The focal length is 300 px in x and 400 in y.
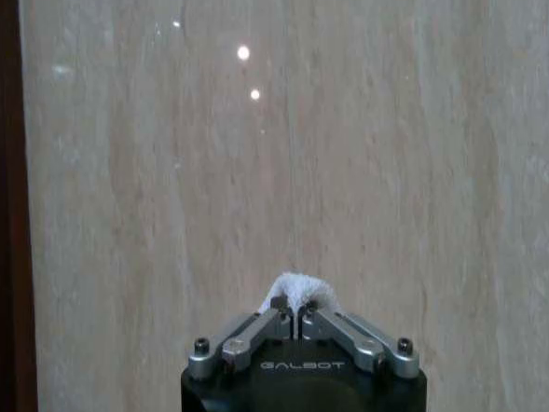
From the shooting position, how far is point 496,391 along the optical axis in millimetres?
251

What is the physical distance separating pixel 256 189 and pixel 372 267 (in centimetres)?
11.1

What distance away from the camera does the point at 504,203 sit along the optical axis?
0.833 ft

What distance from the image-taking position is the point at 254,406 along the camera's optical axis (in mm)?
102

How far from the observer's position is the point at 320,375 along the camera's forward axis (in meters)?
0.12

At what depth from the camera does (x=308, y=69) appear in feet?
0.86

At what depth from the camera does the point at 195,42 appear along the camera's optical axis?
265 mm

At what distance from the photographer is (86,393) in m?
0.26

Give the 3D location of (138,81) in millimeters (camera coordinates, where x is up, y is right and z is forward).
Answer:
(82, -120, 266)

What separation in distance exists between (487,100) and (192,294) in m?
0.28

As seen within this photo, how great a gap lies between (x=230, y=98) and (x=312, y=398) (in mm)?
205

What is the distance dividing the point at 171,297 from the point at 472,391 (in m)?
0.26

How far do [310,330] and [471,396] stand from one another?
0.19 m

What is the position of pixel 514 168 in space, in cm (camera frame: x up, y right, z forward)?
(2.4, 20.7, 25.4)

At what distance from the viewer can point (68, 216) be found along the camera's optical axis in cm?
26.5

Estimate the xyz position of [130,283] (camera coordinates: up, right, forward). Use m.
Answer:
(-0.051, -0.126, 0.262)

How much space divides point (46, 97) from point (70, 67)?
0.03 meters

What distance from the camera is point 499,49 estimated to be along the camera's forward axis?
0.26 metres
